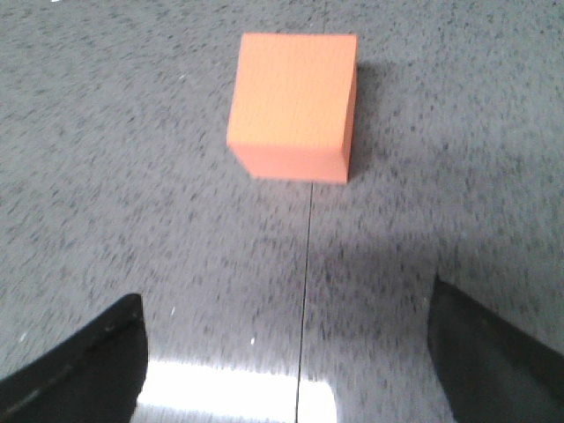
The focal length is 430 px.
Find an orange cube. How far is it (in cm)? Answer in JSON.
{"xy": [293, 107], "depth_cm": 21.8}
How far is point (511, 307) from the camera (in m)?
0.237
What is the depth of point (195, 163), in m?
0.286
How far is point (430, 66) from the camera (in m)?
0.276
